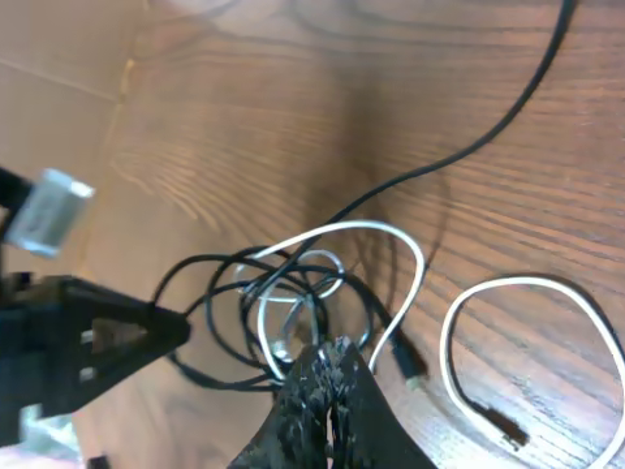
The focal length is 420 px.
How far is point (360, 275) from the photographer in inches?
12.18

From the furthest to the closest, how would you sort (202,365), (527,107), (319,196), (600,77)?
(202,365), (319,196), (527,107), (600,77)

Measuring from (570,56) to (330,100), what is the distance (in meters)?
0.19

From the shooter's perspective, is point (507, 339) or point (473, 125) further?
point (473, 125)

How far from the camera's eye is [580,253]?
0.21m

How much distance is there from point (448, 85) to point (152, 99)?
565 mm

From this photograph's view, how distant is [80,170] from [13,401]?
74.4 cm

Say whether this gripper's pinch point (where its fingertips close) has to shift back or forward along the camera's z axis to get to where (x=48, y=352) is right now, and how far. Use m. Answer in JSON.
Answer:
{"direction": "forward", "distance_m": 0.107}

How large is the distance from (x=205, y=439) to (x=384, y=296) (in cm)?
26.8

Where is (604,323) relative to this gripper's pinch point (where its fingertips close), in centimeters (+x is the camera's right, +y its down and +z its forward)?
(13.5, 0.7, 9.9)

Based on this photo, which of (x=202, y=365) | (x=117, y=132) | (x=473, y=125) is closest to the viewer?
(x=473, y=125)

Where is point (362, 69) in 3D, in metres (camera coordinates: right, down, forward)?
(0.041, -0.134, 0.341)

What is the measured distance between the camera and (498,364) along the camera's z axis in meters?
0.23

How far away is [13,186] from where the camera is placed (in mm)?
222

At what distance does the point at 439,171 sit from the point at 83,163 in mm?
779

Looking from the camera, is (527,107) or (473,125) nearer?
(527,107)

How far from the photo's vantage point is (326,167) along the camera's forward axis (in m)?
0.35

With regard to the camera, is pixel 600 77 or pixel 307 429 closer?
pixel 307 429

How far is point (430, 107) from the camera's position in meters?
0.29

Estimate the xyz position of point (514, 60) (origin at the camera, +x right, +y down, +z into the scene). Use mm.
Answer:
(120, -103, 246)

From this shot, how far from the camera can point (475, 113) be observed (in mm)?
260

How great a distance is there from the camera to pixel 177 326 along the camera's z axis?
0.27 metres

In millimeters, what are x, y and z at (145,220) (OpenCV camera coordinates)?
(-252, -21, 641)

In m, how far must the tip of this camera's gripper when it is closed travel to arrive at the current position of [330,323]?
0.23

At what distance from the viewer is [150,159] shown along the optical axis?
66.2 cm

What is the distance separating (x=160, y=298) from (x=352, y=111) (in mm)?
362

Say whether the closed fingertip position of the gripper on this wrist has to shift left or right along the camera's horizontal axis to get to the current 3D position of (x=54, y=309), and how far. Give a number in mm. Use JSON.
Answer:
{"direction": "left", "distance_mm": 125}
